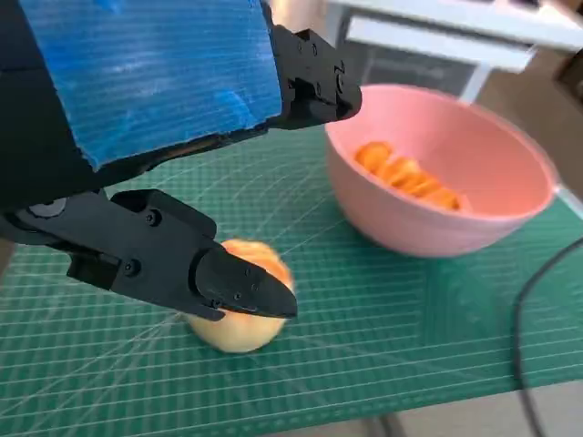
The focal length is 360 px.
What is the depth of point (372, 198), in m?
0.241
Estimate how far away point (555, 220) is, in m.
0.392
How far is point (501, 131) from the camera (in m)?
0.319
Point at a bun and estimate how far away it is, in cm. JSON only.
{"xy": [242, 332], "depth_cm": 20.5}
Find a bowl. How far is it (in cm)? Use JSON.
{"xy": [455, 223], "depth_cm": 22.5}
